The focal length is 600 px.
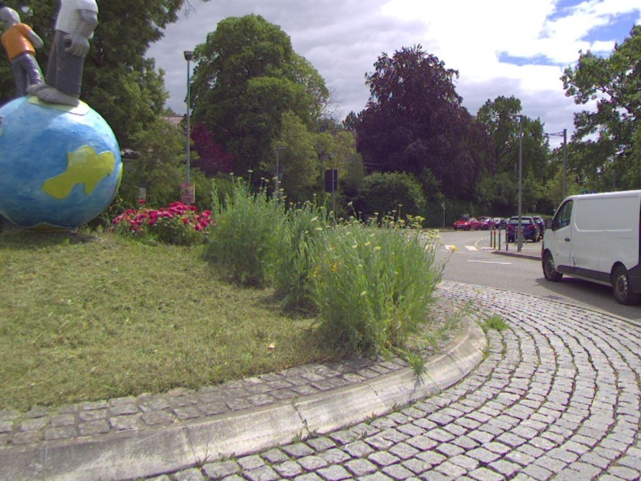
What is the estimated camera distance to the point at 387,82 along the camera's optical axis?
78.2 m

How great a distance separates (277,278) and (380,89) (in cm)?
6833

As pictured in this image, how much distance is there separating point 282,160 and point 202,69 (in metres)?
12.9

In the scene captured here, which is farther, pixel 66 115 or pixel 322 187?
pixel 322 187

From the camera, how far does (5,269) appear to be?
20.9ft

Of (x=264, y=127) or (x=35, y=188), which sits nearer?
(x=35, y=188)

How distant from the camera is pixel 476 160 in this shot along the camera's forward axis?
247ft

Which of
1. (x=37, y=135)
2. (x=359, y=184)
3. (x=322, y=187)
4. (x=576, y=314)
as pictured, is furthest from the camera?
(x=359, y=184)

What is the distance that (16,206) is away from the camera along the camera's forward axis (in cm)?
778

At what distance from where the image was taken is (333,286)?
17.8 ft

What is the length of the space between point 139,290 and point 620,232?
7.98 metres

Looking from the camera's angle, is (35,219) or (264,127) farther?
(264,127)

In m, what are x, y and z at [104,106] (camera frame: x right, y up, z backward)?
(-9.95, 5.95, -27.54)

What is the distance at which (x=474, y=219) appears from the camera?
220 ft

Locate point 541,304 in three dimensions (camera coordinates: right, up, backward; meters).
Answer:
(3.52, -0.97, -9.61)

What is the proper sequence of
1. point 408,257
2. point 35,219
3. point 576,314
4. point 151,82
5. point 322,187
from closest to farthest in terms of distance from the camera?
point 408,257 < point 35,219 < point 576,314 < point 151,82 < point 322,187

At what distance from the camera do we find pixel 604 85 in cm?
3627

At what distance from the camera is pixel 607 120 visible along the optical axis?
3867cm

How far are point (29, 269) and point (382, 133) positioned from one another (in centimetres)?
6489

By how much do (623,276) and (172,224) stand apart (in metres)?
7.48

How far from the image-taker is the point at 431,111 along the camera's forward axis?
70.5 metres

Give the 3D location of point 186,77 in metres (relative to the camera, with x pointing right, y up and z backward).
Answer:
(-10.08, 11.82, -44.81)

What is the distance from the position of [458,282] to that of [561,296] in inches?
89.2
